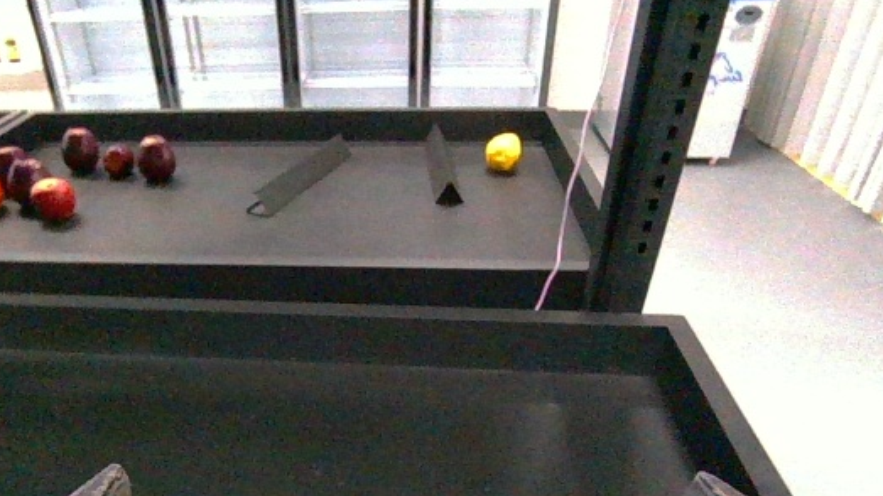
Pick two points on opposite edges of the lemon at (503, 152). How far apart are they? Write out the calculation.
True size: about 8.7 cm
Edges: (503, 132), (503, 174)
Apparent size = 174 - 132 = 42 px
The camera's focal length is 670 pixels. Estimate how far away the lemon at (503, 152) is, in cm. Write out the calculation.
Depth = focal length * true size / apparent size = 670 * 8.7 / 42 = 138.8 cm
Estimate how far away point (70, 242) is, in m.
1.130
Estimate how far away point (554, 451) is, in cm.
69.3
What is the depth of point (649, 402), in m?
0.757
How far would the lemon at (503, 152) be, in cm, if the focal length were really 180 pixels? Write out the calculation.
Depth = focal length * true size / apparent size = 180 * 8.7 / 42 = 37.3 cm
